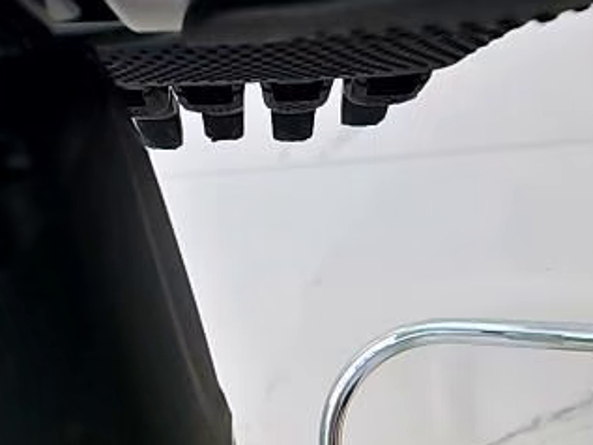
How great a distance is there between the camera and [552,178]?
48.7 cm

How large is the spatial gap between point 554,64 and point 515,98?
36 millimetres

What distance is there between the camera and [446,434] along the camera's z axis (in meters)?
0.58

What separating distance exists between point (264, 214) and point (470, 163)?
20.3 centimetres

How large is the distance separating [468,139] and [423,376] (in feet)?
0.79

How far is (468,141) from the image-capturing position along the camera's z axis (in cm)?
49.7

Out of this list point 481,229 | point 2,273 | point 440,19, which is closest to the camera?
point 2,273

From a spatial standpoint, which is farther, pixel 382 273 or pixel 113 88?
pixel 382 273

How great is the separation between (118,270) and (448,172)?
18.93 inches

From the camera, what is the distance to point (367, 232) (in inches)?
21.66

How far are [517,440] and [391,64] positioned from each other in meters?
0.56

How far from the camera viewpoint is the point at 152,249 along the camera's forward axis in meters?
0.06

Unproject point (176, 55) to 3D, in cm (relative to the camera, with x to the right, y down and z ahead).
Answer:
(-1.8, -2.5, 8.3)

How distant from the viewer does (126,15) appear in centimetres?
5.9

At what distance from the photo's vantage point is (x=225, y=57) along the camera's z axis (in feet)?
0.28

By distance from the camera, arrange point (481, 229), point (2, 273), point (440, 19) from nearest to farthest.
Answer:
point (2, 273) < point (440, 19) < point (481, 229)

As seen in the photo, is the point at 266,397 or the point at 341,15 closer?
the point at 341,15

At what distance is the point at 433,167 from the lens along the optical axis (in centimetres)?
51.3

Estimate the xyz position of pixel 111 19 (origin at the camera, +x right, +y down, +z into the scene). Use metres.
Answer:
(-0.020, -0.022, 0.060)

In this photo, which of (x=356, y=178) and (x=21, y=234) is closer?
(x=21, y=234)

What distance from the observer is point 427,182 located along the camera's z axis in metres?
0.52

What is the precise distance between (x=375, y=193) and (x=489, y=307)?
14.9cm

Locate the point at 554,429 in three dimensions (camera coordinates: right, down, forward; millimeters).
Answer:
(241, 195, 547)
